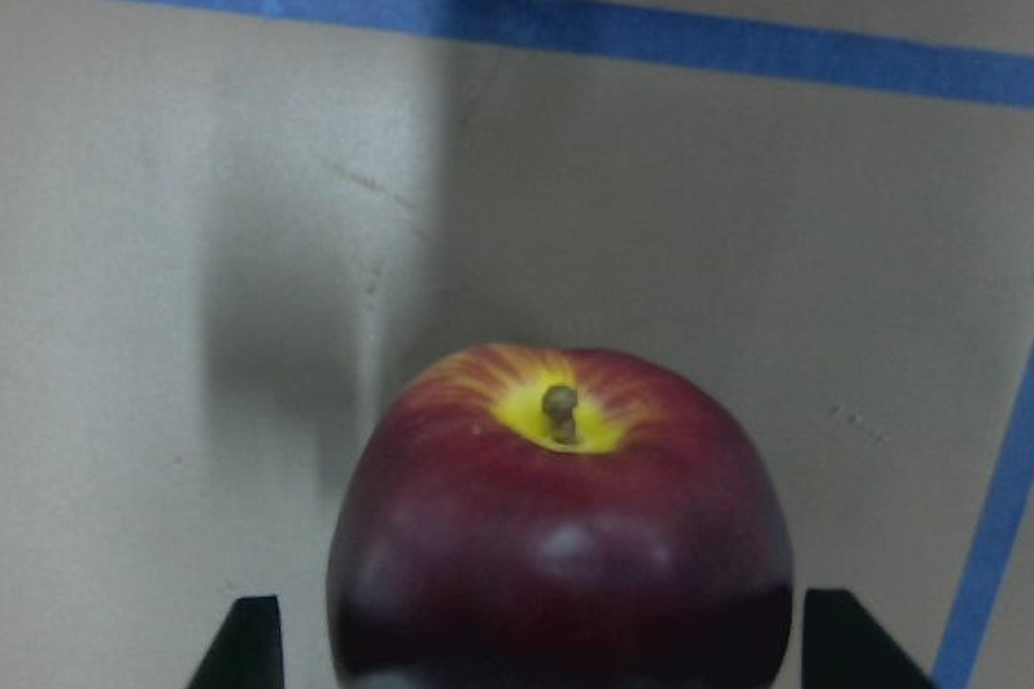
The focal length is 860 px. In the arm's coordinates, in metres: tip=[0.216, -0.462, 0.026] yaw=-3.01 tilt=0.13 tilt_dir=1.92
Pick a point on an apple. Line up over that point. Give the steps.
Apple: pixel (558, 560)
Going straight down, the gripper lands at: (536, 611)
Offset right in the picture ≈ 0.001 m
Offset up in the picture ≈ 0.025 m
Picture right, in the arm's axes = (cos(yaw), sin(yaw)) = (cos(-3.01), sin(-3.01)) = (-0.991, -0.131)
Picture up, in the arm's axes = (-sin(yaw), cos(yaw)) = (0.131, -0.991)
Move = offset right × picture right + offset up × picture up = 0.001 × (-0.991, -0.131) + 0.025 × (0.131, -0.991) = (0.002, -0.025) m
Goal = tip + move = (0.216, -0.462) + (0.002, -0.025) = (0.218, -0.487) m
Distance to move = √(0.002² + (-0.025)²) = 0.025 m
Already lined up (within 0.02 m)? 0.025 ≥ 0.02, so no
